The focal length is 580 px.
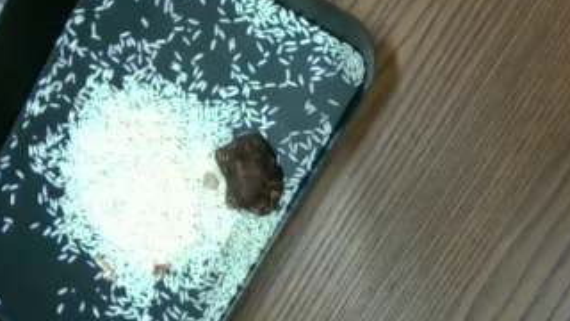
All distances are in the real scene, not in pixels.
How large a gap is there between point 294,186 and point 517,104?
0.12 meters

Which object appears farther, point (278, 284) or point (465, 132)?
point (278, 284)

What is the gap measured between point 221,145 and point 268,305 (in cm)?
9.3

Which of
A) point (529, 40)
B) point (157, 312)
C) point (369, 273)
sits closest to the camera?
point (529, 40)

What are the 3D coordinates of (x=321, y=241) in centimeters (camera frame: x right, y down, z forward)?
(2.0, 4.4, 31.6)

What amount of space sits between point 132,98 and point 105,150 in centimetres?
3.4

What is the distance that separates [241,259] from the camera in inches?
12.71

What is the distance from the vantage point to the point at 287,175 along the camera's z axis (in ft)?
1.03

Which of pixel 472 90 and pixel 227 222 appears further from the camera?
pixel 227 222

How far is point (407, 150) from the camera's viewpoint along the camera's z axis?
30.3cm

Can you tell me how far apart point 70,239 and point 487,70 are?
0.25 metres

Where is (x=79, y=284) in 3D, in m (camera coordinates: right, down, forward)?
(-0.122, 0.074, 0.346)

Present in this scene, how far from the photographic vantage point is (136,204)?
334 millimetres

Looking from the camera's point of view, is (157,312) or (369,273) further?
(157,312)

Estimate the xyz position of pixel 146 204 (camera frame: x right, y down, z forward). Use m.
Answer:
(-0.079, 0.025, 0.333)

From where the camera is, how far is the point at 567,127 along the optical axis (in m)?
0.29

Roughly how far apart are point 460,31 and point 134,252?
21.8cm

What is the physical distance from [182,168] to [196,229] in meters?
0.04

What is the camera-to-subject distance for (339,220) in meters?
0.31

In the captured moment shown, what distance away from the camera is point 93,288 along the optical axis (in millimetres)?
344

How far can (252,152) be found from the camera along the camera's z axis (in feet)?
1.01

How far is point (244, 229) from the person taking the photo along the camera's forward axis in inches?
12.64

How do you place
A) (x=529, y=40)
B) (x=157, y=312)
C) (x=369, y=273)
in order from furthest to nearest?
1. (x=157, y=312)
2. (x=369, y=273)
3. (x=529, y=40)
